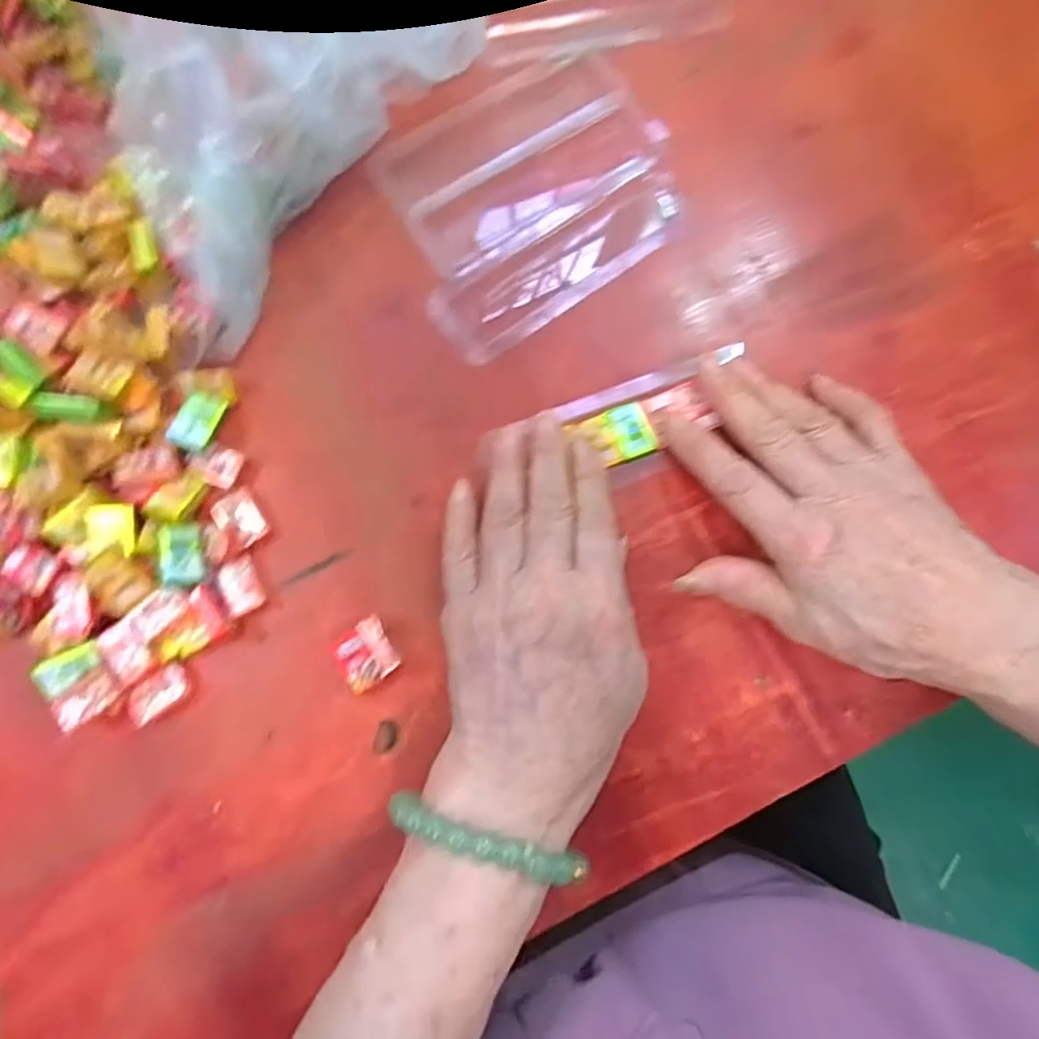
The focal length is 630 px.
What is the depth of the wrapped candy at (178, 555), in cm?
27.6
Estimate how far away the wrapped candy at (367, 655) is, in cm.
27.6
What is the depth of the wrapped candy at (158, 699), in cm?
27.4
